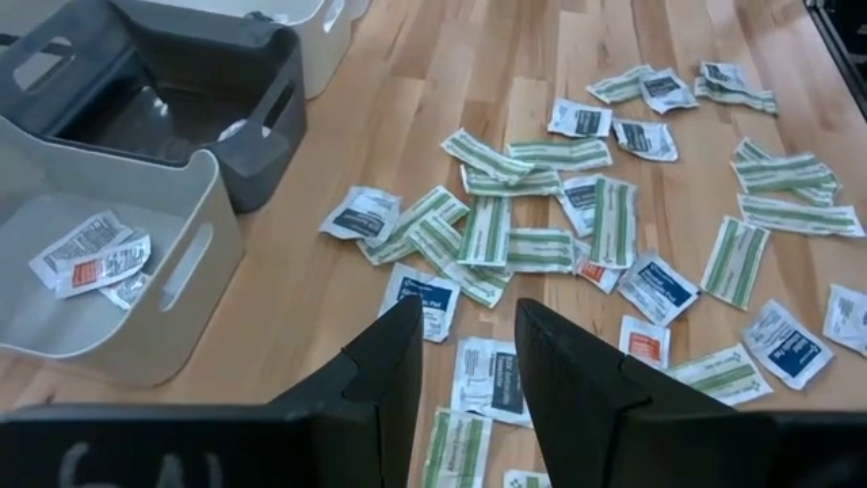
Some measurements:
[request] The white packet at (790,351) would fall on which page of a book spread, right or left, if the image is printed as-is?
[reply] right
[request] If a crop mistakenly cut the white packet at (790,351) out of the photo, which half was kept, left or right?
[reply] left
